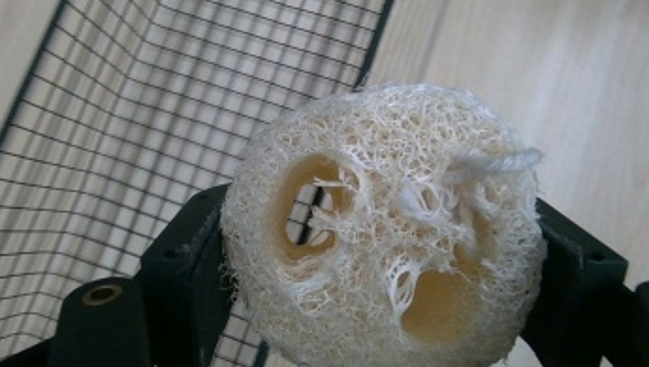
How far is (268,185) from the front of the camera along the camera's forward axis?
0.077 metres

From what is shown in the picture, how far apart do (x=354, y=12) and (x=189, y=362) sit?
24.6 centimetres

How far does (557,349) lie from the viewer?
0.235 ft

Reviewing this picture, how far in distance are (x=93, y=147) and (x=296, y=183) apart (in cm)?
23.1

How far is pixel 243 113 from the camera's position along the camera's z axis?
0.260 meters

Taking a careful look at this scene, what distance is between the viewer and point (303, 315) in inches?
2.93

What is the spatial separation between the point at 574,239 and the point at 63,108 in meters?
0.292

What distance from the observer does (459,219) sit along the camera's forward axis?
0.244ft

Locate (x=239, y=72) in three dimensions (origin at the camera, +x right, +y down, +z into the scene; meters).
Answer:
(-0.055, -0.071, 0.263)

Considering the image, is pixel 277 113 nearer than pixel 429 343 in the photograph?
No

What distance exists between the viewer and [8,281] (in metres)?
0.251

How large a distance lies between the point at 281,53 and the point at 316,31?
0.027 m

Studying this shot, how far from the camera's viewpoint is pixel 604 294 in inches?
2.67

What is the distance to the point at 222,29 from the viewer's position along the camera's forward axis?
26.7cm

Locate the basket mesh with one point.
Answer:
(115, 102)

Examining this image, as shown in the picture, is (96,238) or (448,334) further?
(96,238)

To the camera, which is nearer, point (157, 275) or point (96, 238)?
point (157, 275)

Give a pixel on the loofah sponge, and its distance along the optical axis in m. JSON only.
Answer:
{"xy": [384, 234], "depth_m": 0.073}

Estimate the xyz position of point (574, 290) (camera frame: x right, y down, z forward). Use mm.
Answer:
(42, 18, 68)

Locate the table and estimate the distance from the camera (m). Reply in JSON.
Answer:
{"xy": [604, 74], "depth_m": 0.258}
